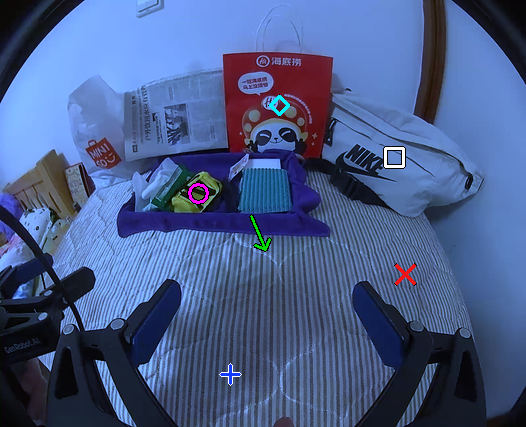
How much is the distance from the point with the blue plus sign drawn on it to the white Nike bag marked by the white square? It's about 17.4 in.
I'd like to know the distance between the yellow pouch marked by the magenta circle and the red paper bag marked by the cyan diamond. Around 10.1 in.
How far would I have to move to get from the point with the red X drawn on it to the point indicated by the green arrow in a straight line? The distance is about 9.4 in.
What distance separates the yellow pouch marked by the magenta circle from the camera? Maybe 14.3 in.
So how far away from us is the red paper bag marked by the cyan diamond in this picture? It's about 15.2 in away.
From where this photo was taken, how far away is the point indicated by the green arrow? About 12.3 in from the camera.
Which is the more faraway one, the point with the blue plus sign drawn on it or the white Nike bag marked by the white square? The white Nike bag marked by the white square is the more distant one.
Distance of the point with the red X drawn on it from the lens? 10.6 in or so.
